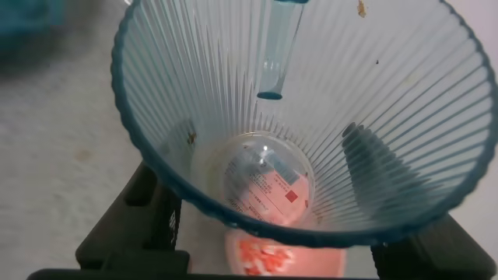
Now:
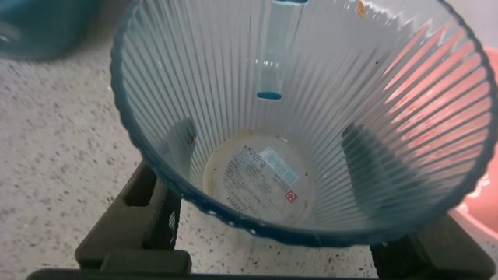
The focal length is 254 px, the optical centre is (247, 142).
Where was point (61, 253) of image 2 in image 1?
out of view
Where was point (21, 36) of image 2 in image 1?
out of view
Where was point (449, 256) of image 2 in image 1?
on the gripper
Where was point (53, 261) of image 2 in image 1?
out of view
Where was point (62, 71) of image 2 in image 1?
out of view
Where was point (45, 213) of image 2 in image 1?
out of view
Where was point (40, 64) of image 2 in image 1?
out of view
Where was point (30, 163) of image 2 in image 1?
out of view
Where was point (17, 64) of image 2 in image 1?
out of view
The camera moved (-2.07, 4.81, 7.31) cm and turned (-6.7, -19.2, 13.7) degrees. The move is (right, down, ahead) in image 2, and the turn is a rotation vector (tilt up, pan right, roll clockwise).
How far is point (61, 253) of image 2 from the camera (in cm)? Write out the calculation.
Same point in image 1: out of view, so can't triangulate
Depth ≈ 17.3 cm
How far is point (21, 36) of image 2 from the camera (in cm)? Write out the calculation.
Same point in image 1: out of view, so can't triangulate
Depth ≈ 17.1 cm
